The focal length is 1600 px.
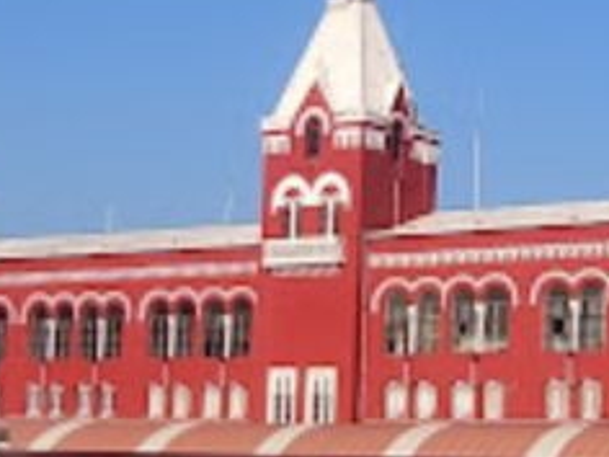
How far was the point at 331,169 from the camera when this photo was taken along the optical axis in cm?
5673

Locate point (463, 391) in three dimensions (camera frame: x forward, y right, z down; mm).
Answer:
(52518, 5234, 5375)

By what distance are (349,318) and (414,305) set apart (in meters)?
2.34

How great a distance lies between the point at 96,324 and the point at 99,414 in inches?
140

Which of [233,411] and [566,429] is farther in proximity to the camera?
[233,411]

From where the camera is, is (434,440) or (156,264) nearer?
(434,440)

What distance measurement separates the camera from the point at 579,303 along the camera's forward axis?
1992 inches

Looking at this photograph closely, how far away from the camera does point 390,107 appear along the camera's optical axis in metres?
57.5

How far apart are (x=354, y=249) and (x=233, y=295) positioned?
572cm

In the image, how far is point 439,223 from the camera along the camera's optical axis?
2209 inches

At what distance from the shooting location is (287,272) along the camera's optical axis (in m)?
57.1

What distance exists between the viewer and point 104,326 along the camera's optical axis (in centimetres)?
6236

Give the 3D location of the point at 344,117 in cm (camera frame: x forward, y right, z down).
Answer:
(5642, 142, -390)

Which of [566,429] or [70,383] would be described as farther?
[70,383]

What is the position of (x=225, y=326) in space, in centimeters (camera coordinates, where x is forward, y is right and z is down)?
(5895, -286, 360)

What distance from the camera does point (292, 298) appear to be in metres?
56.7

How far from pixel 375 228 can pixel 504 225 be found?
18.4 feet

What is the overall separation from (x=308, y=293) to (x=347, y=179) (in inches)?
166

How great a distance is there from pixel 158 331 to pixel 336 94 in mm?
11466

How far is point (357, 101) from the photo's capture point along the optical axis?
186 feet

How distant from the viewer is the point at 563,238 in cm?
5115
